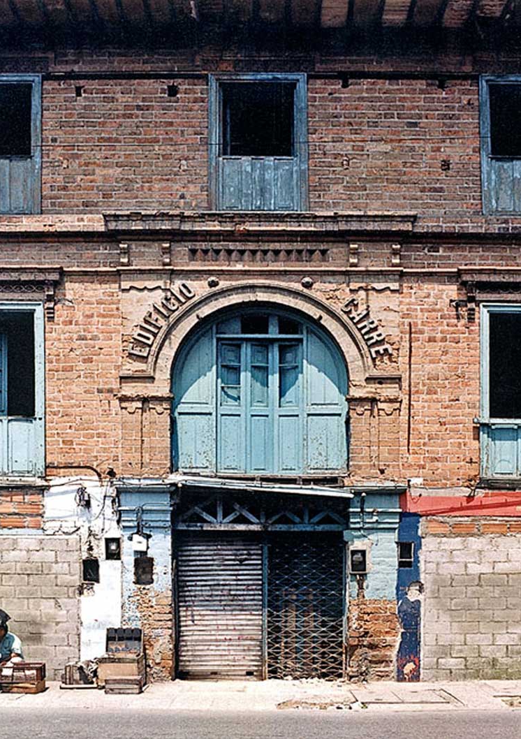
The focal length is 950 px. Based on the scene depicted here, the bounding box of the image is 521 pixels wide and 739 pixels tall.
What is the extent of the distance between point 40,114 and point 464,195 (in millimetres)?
5952

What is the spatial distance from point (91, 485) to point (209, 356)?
2369 millimetres

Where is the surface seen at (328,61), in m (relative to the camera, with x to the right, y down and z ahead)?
(0.94, -4.27, 13.16)

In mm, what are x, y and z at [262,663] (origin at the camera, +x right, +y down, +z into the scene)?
(24, 4036, 12997)

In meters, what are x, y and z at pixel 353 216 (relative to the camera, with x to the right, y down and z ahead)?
(1.25, -2.06, 12.71)

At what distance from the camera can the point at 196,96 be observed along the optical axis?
13.1 metres

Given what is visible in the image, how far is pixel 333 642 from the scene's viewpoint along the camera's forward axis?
13014 millimetres

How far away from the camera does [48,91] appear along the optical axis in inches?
517

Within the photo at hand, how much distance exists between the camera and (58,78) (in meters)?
13.1

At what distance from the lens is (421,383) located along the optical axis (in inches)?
509

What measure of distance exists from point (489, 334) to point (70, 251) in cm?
588

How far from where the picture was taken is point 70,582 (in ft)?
41.8

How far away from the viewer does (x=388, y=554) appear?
12.7 m

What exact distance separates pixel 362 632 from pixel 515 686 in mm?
2101

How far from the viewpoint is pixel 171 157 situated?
1302 cm

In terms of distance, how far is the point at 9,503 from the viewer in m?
12.8

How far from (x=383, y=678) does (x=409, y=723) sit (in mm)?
1950

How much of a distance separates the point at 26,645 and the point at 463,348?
7124mm
